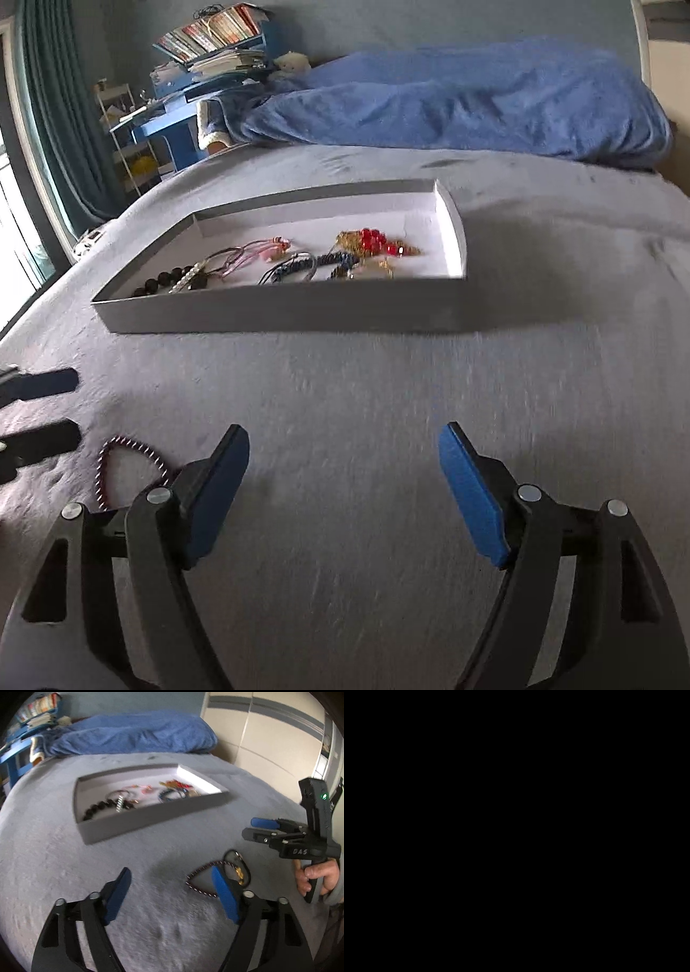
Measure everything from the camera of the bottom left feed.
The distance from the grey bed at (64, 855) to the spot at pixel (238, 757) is 169.6 centimeters.
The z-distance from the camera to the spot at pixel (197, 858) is 16.3 centimeters.
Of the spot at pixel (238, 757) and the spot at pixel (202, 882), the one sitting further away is the spot at pixel (238, 757).
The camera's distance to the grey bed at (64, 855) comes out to 12.7 centimeters.
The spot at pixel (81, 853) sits 13.7 centimeters from the camera.
